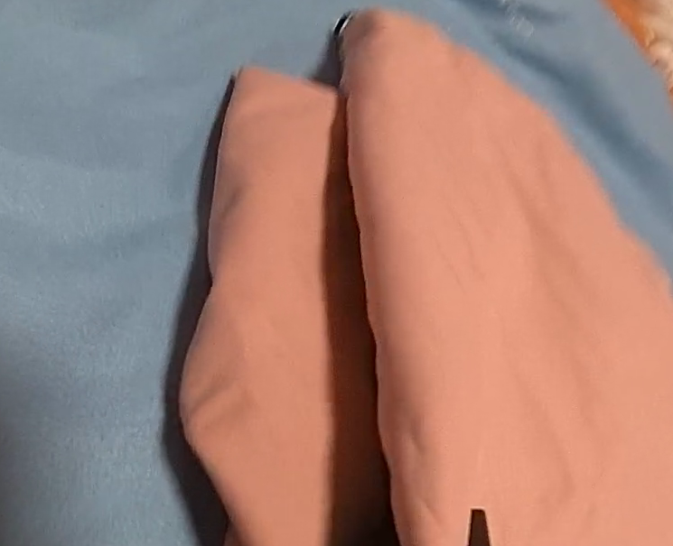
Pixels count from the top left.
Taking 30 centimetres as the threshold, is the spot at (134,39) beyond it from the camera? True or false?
False
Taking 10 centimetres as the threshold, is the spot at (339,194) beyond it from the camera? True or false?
True
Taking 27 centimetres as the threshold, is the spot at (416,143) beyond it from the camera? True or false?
False
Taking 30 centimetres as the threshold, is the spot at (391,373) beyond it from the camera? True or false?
False
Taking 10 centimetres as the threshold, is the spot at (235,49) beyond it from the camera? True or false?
True
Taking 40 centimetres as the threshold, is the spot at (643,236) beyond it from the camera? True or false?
True
